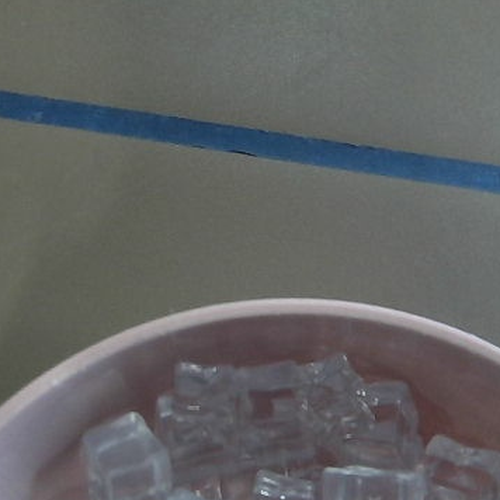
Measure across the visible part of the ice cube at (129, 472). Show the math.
Physical size ≈ 2.6 cm
Opposite edges: (87, 479), (171, 466)
Apparent size = sqrt((171 - 87)^2 + (479 - 466)^2) = 85 px
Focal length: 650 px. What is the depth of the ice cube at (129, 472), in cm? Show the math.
Depth = focal length * physical size / apparent size = 650 * 2.6 / 85 = 19.9 cm
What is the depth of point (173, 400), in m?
0.194
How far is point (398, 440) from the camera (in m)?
0.199
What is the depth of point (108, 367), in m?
0.153
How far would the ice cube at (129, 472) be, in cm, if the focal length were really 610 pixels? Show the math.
Depth = focal length * physical size / apparent size = 610 * 2.6 / 85 = 18.7 cm
